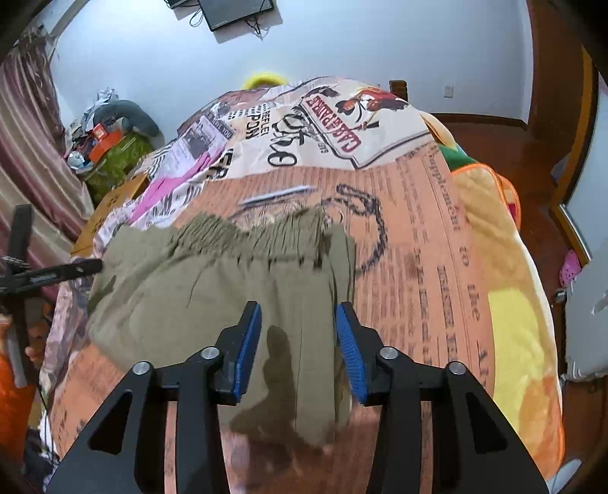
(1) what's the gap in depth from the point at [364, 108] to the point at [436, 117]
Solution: 86.7 centimetres.
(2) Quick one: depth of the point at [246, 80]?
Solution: 115.6 centimetres.
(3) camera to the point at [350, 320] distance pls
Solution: 10.0 centimetres.
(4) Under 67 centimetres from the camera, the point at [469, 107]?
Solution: No.
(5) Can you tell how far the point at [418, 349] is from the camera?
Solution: 15.4 centimetres.
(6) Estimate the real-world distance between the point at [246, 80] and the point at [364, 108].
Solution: 119.8 centimetres.
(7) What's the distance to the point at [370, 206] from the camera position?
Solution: 27.3 centimetres.
